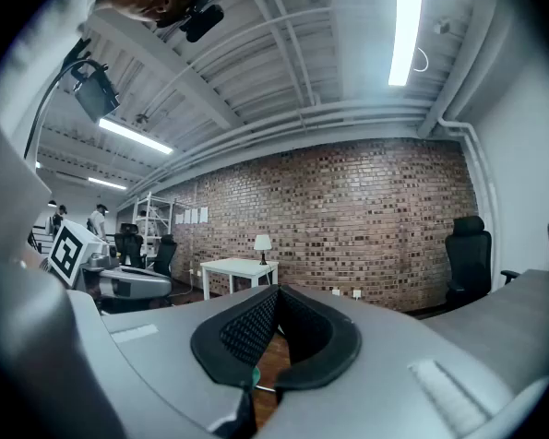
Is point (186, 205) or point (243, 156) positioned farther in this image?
point (186, 205)

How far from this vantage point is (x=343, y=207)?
5.219 feet

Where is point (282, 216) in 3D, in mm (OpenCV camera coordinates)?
(113, -44, 1888)

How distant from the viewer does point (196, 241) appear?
250.1 cm

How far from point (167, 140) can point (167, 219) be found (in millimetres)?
1789

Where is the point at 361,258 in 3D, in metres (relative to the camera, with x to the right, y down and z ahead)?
(1.021, 0.470, 1.443)

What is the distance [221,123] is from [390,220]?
8.705ft

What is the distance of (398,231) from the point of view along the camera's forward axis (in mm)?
1300

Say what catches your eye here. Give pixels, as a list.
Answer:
- green dustpan [255,376]

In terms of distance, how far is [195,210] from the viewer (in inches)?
102.96

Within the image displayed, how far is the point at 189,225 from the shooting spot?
264.6 cm

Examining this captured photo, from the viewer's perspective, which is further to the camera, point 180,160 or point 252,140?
point 180,160

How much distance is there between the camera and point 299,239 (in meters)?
1.762

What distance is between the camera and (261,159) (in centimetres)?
214.0

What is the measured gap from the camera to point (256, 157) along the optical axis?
216.7 centimetres

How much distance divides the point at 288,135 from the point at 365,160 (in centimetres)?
121.4

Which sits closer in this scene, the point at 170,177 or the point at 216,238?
the point at 216,238

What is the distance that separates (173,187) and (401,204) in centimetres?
460.3
